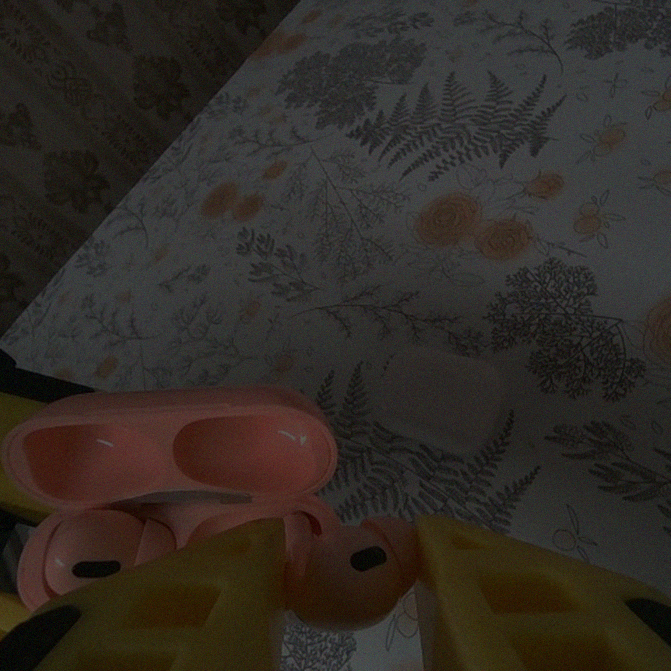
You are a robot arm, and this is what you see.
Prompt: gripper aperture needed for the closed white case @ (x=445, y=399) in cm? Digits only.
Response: 5.8

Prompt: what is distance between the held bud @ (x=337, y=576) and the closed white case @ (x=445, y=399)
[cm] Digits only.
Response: 16.7

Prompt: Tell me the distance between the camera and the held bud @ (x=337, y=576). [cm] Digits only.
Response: 8.3

